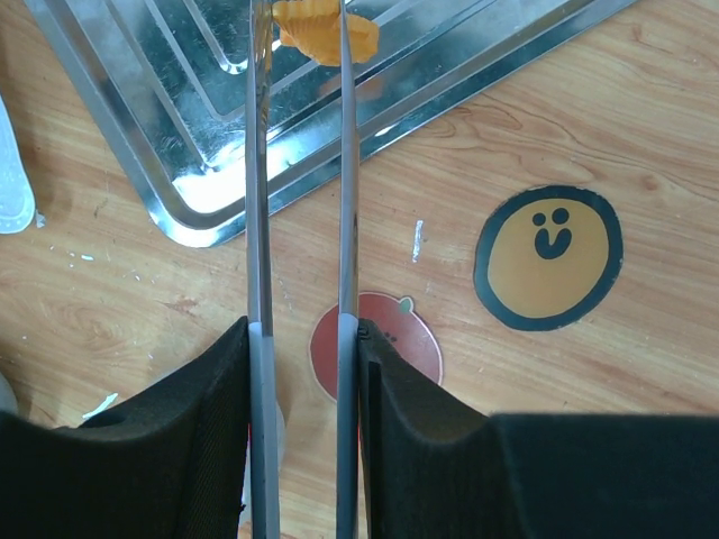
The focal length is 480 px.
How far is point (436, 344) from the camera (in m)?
0.31
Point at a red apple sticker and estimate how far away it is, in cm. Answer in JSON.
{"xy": [390, 311], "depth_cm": 30.6}
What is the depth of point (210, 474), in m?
0.09
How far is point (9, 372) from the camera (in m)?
0.35
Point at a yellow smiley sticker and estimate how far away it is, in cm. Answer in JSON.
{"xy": [548, 255], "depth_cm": 28.8}
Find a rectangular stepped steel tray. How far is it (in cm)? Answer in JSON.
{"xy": [152, 53], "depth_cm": 29.9}
